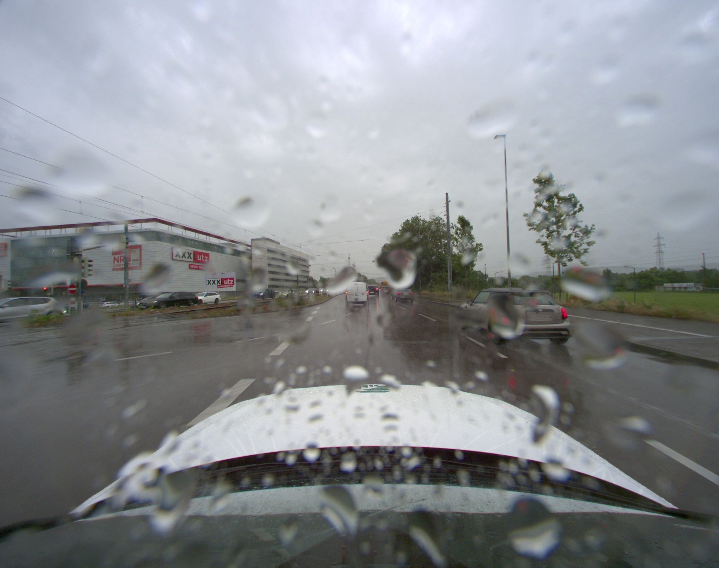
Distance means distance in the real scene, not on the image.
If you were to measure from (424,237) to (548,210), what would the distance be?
32.5m

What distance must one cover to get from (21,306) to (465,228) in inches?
1310

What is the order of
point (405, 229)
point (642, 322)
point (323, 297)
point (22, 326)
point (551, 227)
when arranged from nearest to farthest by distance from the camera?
1. point (642, 322)
2. point (22, 326)
3. point (551, 227)
4. point (323, 297)
5. point (405, 229)

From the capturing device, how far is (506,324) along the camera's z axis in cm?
617

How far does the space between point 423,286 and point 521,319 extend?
38.5 meters

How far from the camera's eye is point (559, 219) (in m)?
14.9

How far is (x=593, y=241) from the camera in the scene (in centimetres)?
1553

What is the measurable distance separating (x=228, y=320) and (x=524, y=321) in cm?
1421

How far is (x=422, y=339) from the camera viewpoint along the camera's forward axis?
24.7ft

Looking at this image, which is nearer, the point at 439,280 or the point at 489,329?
the point at 489,329

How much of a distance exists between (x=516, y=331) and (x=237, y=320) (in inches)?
559

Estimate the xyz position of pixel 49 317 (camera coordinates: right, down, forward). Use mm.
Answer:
(-16097, 1769, 13763)

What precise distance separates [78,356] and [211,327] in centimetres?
754

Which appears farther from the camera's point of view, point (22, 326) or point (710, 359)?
point (22, 326)

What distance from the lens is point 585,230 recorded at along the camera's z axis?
1524 centimetres

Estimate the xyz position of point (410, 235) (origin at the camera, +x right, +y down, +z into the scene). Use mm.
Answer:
(8436, -8503, 49625)

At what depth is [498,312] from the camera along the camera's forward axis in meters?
6.64

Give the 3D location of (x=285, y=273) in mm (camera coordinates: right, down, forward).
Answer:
(-4853, -545, 16608)

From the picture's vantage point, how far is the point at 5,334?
45.9 feet

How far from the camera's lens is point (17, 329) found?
12274 mm

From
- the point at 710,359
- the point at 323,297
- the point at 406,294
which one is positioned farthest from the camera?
the point at 323,297

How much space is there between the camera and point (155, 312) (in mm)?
19806

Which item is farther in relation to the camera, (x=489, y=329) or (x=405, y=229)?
(x=405, y=229)
